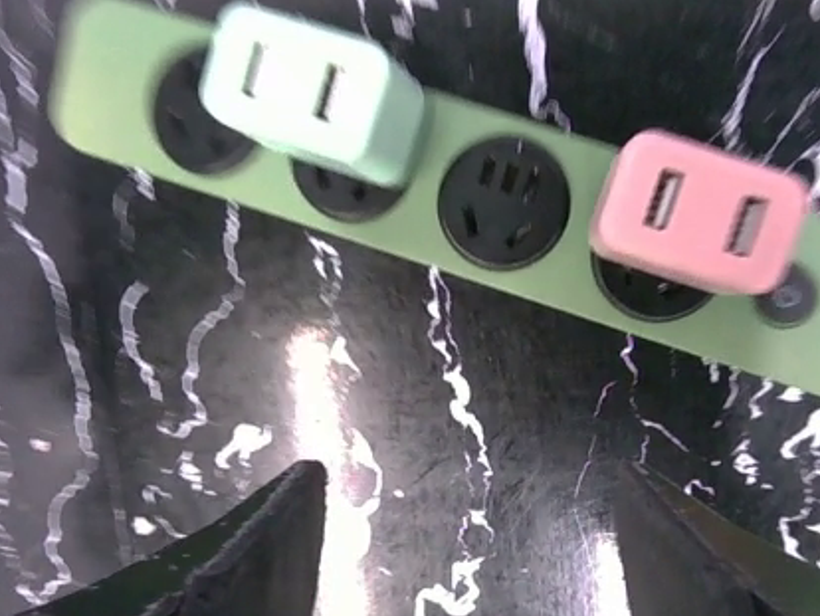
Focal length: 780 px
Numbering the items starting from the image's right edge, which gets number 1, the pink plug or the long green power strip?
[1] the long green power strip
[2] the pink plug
[2] the pink plug
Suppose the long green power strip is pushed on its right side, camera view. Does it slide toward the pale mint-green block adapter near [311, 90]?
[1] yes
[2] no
[2] no
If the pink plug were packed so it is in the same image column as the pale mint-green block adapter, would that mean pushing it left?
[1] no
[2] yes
[2] yes
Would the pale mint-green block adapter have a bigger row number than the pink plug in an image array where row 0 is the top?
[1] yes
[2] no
[2] no
